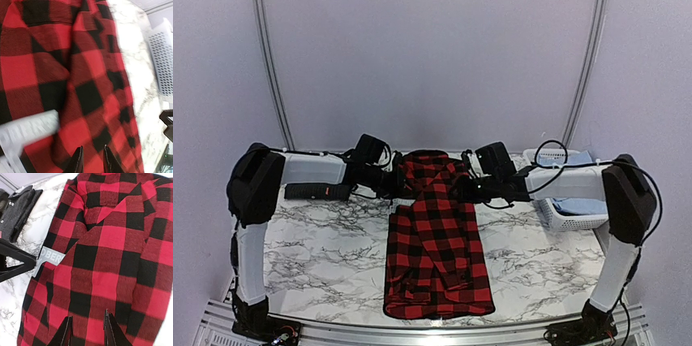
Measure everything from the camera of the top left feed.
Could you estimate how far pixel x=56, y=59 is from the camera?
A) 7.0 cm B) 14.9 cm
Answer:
B
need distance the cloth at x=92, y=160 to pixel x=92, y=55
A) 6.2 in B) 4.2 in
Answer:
A
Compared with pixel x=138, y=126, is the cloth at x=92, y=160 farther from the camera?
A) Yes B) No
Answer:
B
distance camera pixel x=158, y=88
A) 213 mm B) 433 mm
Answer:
B
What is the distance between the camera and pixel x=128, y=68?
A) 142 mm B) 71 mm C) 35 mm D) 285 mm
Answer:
D
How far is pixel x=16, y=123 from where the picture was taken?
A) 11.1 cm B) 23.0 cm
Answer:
A
